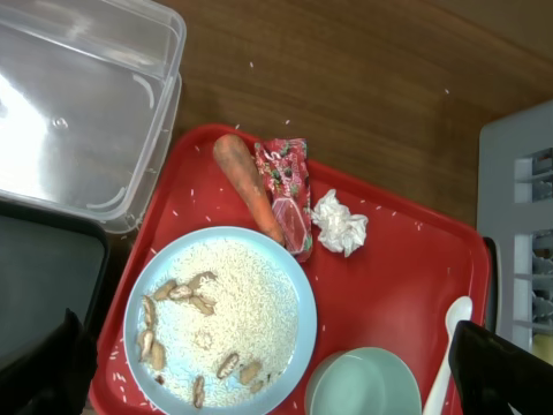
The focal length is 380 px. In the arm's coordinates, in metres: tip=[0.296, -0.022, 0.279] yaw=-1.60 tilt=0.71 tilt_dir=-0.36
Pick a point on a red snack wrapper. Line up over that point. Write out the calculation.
Red snack wrapper: pixel (280, 155)
Going straight down, the gripper lands at: (190, 301)
Error right in the image ≈ 0.087 m
Error up in the image ≈ 0.154 m
Image right, in the arm's axes = (cos(yaw), sin(yaw)) = (cos(-1.60), sin(-1.60)) = (-0.029, -1.000)
Image up, in the arm's axes = (-sin(yaw), cos(yaw)) = (1.000, -0.029)
Move = error right × image right + error up × image up = 0.087 × (-0.029, -1.000) + 0.154 × (1.000, -0.029) = (0.151, -0.091) m
Goal = tip + move = (0.296, -0.022) + (0.151, -0.091) = (0.447, -0.113) m
Length of the move = √(0.151² + (-0.091)²) = 0.176 m
Already lined up (within 0.02 m)? 0.176 ≥ 0.02, so no
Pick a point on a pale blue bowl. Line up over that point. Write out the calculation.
Pale blue bowl: pixel (273, 393)
Going straight down, the gripper lands at: (190, 301)
Error right in the image ≈ 0.086 m
Error up in the image ≈ -0.089 m
Image right, in the arm's axes = (cos(yaw), sin(yaw)) = (cos(-1.60), sin(-1.60)) = (-0.029, -1.000)
Image up, in the arm's axes = (-sin(yaw), cos(yaw)) = (1.000, -0.029)
Move = error right × image right + error up × image up = 0.086 × (-0.029, -1.000) + (-0.089) × (1.000, -0.029) = (-0.091, -0.083) m
Goal = tip + move = (0.296, -0.022) + (-0.091, -0.083) = (0.205, -0.105) m
Length of the move = √((-0.091)² + (-0.083)²) = 0.123 m
Already lined up (within 0.02 m)? 0.123 ≥ 0.02, so no
